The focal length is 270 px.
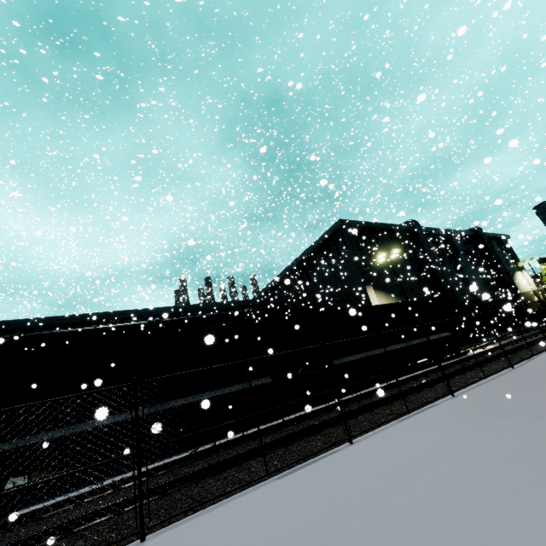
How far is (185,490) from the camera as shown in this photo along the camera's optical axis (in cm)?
513

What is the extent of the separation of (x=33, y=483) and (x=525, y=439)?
749cm

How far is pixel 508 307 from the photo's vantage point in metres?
5.70

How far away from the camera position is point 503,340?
70.8 feet

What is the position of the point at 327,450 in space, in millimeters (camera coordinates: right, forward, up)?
(1153, 5809, -3785)

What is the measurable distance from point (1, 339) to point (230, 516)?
5773mm

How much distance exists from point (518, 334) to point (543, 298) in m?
36.8

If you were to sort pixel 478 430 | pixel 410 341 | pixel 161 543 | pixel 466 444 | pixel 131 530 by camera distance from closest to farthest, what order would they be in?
pixel 161 543 < pixel 131 530 < pixel 466 444 < pixel 478 430 < pixel 410 341

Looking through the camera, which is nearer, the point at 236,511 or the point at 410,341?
the point at 236,511

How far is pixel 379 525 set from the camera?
3096 millimetres

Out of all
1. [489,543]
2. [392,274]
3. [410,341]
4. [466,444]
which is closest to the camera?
[489,543]

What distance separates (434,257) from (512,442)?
33226 mm

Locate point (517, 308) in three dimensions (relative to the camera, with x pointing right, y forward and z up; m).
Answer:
(36.57, 40.84, -5.30)

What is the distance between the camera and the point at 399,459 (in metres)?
4.46

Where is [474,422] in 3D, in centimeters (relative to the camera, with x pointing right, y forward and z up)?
(400, 542, -297)

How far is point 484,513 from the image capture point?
10.3 ft

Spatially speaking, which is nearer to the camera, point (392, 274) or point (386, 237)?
point (392, 274)

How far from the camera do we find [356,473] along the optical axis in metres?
4.32

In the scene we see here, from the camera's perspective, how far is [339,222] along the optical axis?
97.1 feet

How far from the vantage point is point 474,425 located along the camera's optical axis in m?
5.29

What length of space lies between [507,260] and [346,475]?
2326 inches

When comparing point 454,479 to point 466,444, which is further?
point 466,444

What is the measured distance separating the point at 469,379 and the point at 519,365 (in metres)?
2.83
